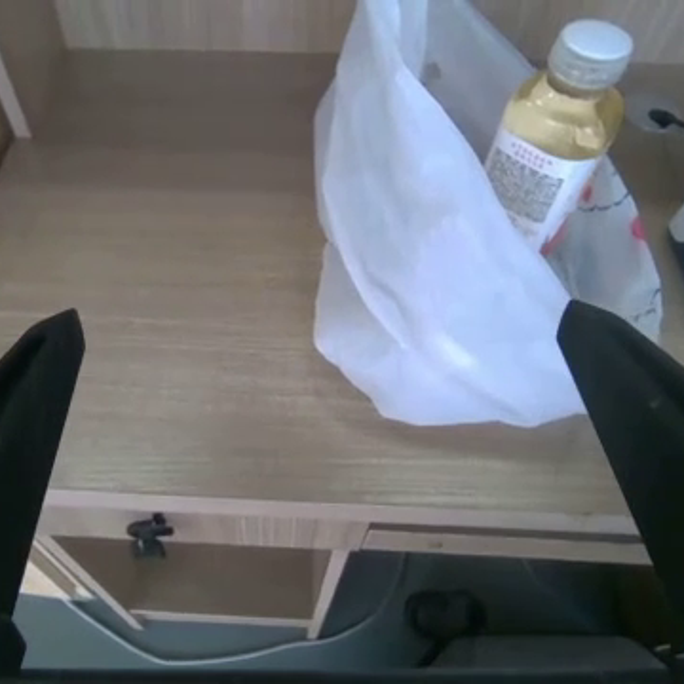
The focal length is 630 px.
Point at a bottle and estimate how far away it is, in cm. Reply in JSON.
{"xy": [561, 116], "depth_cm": 34.5}
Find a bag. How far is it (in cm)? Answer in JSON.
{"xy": [443, 297], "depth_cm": 35.1}
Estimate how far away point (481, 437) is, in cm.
38.9
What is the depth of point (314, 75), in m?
0.602
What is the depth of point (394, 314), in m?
0.365
